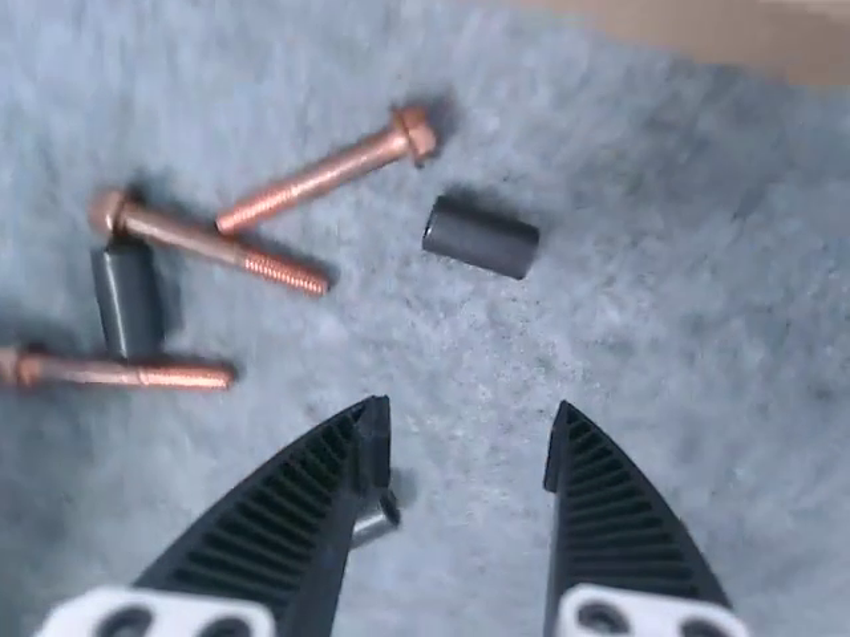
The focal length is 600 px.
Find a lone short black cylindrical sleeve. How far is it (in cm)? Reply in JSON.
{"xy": [481, 238], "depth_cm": 18.2}
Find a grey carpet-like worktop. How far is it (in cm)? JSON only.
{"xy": [691, 305], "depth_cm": 20.5}
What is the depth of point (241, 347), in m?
0.210
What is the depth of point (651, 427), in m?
0.219
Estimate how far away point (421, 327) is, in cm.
20.7
